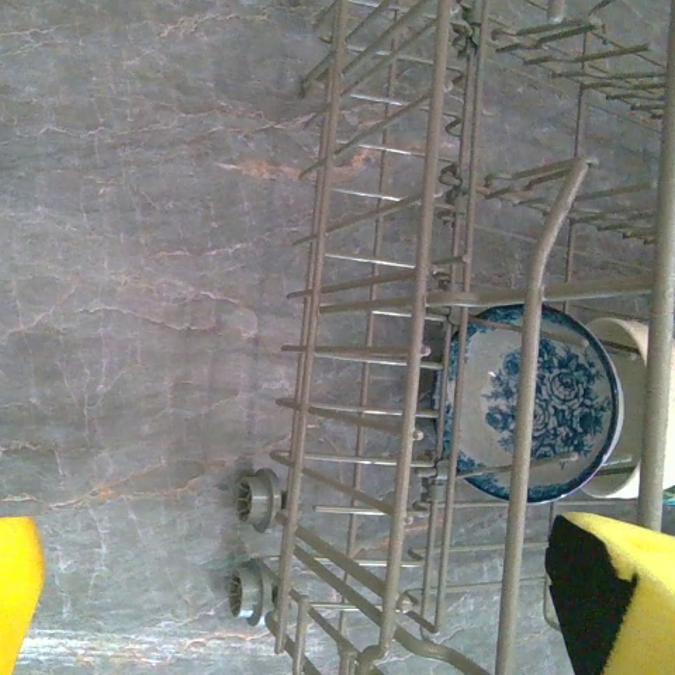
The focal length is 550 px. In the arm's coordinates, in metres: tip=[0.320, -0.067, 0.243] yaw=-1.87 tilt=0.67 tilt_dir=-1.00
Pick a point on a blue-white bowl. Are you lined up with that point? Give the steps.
Blue-white bowl: at (580, 407)
Spot straight below the gripper: (102, 422)
Gap right in the image ~ 0.252 m
Gap up in the image ~ 0.003 m
Image right, in the arm's axes = (cos(yaw), sin(yaw)) = (cos(-1.87), sin(-1.87)) = (-0.295, -0.956)
Image up, in the arm's axes = (-sin(yaw), cos(yaw)) = (0.956, -0.295)
Move = gap right * image right + gap up * image up = 0.252 * (-0.295, -0.956) + 0.003 * (0.956, -0.295) = (-0.071, -0.242) m
Target = tip + move = (0.320, -0.067) + (-0.071, -0.242) = (0.249, -0.309) m
Length of the move = sqrt((-0.071)**2 + (-0.242)**2) = 0.252 m
Lined up (within 0.02 m)? 0.252 >= 0.02, so no
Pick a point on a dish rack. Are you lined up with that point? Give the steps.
Dish rack: at (364, 249)
Spot straight below the gripper: (102, 422)
Gap right in the image ~ 0.169 m
Gap up in the image ~ 0.107 m
Image right, in the arm's axes = (cos(yaw), sin(yaw)) = (cos(-1.87), sin(-1.87)) = (-0.295, -0.956)
Image up, in the arm's axes = (-sin(yaw), cos(yaw)) = (0.956, -0.295)
Move = gap right * image right + gap up * image up = 0.169 * (-0.295, -0.956) + 0.107 * (0.956, -0.295) = (0.052, -0.193) m
Target = tip + move = (0.320, -0.067) + (0.052, -0.193) = (0.372, -0.260) m
Length of the move = sqrt(0.052**2 + (-0.193)**2) = 0.200 m
Lined up (within 0.02 m)? 0.200 >= 0.02, so no
